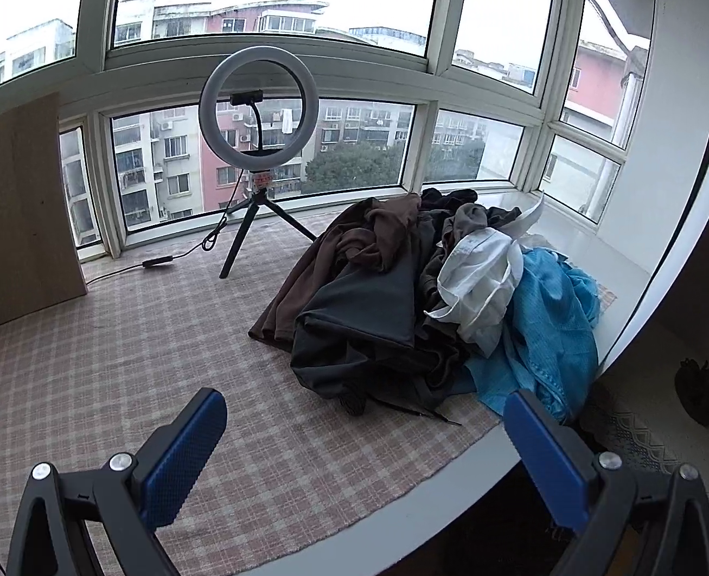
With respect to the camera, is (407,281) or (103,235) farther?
(103,235)

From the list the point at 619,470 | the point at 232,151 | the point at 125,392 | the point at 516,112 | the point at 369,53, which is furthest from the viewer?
the point at 516,112

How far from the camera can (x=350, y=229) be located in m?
0.57

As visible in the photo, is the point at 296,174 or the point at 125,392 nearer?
the point at 125,392

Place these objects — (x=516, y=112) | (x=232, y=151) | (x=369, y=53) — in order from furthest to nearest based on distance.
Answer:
1. (x=516, y=112)
2. (x=369, y=53)
3. (x=232, y=151)

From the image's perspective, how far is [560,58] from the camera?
1.03m

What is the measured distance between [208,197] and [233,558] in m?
0.80

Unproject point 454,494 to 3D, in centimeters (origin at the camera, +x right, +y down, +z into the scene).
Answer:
(12.5, 26.1, 34.8)

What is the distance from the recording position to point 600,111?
1.03 m

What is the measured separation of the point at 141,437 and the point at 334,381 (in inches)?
11.04

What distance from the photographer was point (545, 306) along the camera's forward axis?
52.5cm

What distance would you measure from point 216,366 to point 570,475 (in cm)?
48.9

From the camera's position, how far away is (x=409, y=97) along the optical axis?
2.742ft

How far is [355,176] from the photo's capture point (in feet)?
3.31

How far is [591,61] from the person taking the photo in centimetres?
95.5

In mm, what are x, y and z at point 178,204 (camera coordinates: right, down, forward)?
(-454, -214, 756)

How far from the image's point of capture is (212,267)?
66.2 cm

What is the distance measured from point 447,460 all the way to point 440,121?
41.22 inches

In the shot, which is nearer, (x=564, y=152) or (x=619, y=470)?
(x=619, y=470)

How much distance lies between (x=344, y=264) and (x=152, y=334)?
353 millimetres

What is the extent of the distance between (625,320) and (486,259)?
0.60 metres

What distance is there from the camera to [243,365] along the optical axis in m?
0.48

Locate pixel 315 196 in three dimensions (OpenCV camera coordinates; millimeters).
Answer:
(-116, -270, 959)
